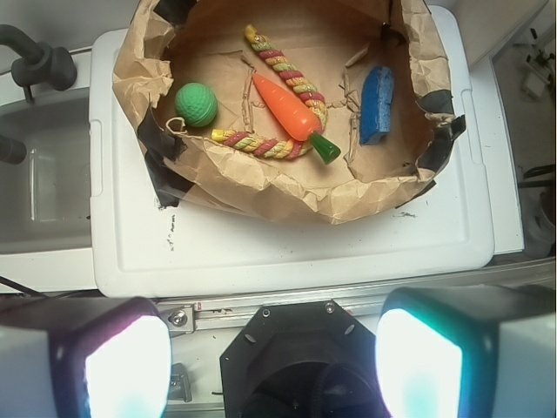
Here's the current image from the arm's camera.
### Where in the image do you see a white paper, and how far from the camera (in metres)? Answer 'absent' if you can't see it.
absent

### How far does the camera sit from the point at (x=142, y=242)?
0.285 meters

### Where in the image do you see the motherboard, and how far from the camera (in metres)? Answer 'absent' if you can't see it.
absent

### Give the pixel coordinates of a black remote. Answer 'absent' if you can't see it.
absent

### Can the camera see the paper basin right now? Answer yes or no.
yes

### Based on this photo, what's the distance between the point at (x=242, y=281) and the blue sponge at pixel (x=376, y=104)? Answer 'absent' if you can't see it.
0.215 meters

### The point at (x=315, y=106) closer than 0.16 meters to the lens? Answer yes or no.
no

